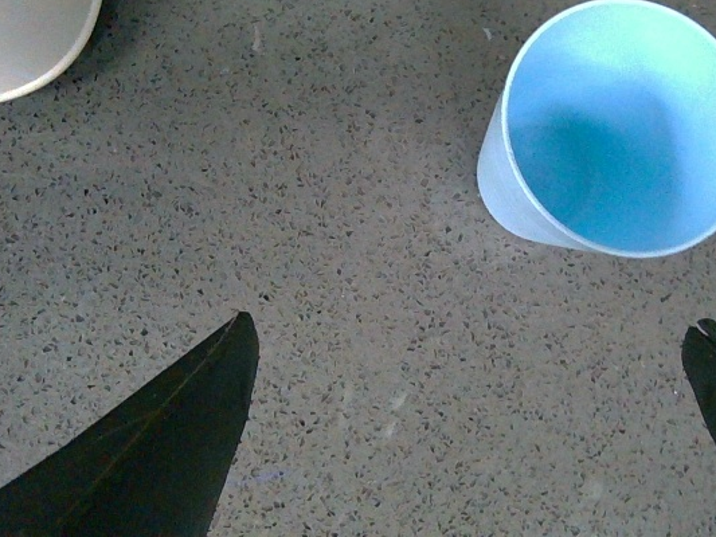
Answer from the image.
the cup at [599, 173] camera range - 23.0 cm
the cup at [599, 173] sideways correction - Right 6.9 cm
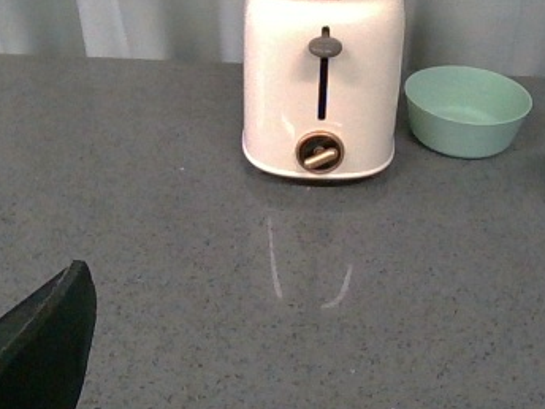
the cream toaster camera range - 46.5 cm
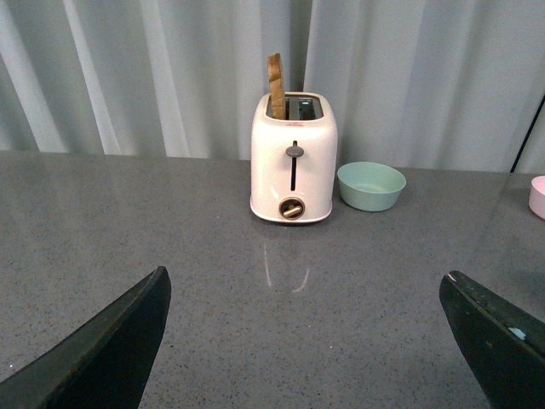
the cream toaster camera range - 45.9 cm
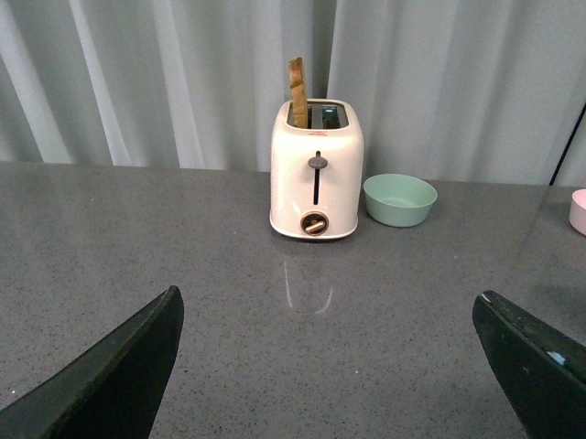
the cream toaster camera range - 46.4 cm
